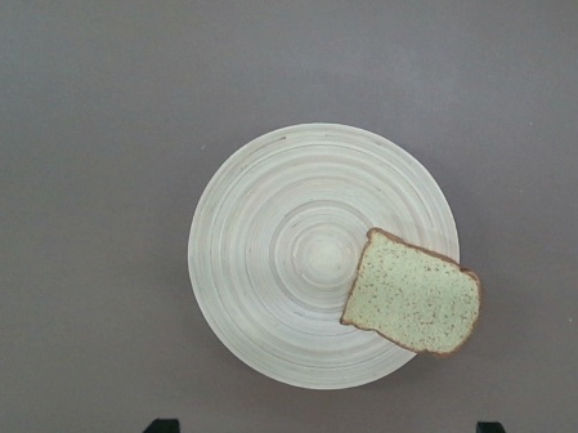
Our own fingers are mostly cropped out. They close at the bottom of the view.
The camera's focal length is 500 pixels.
the plate at (287, 210) separation from fingertips ... 42.2 centimeters
end effector lateral offset to the bread slice at (413, 295) ... right by 6.6 centimeters
forward reach from the gripper tips to the bread slice at (413, 295) ... 37.8 centimeters
